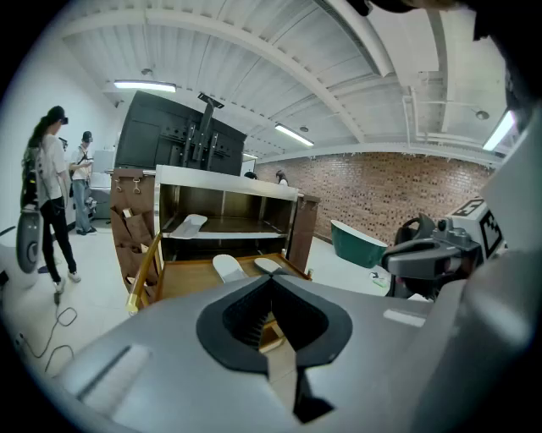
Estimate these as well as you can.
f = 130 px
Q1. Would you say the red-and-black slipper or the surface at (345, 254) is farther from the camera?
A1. I can't spot any red-and-black slipper.

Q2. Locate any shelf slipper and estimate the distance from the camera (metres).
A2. (188, 224), 0.62 m

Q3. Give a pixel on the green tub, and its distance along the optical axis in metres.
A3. (366, 242), 2.01 m

